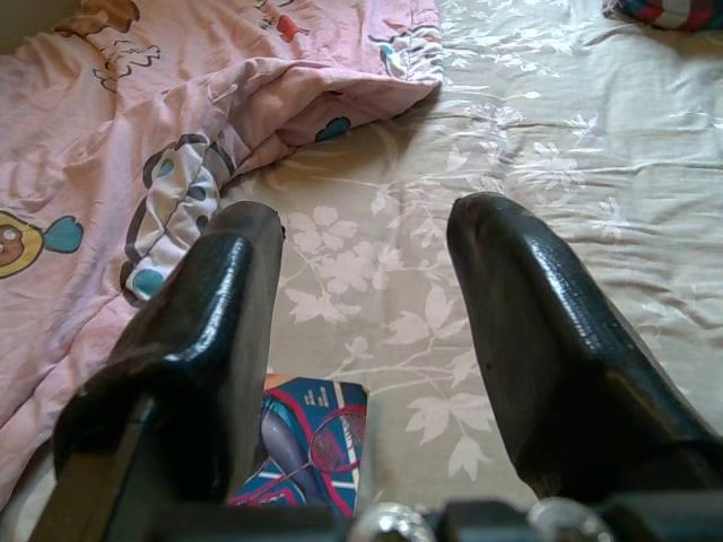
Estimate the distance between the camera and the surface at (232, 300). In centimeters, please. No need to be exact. That's 7 cm.
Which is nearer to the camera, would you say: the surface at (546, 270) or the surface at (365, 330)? The surface at (546, 270) is closer to the camera.
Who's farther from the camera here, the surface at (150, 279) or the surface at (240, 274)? Probably the surface at (150, 279).
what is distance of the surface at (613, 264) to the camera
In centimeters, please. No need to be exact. It's roughly 46 cm from the lens.
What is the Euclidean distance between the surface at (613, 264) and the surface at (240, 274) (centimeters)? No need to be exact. It's about 48 cm.
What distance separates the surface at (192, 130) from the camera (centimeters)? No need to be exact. Depth: 48 cm.
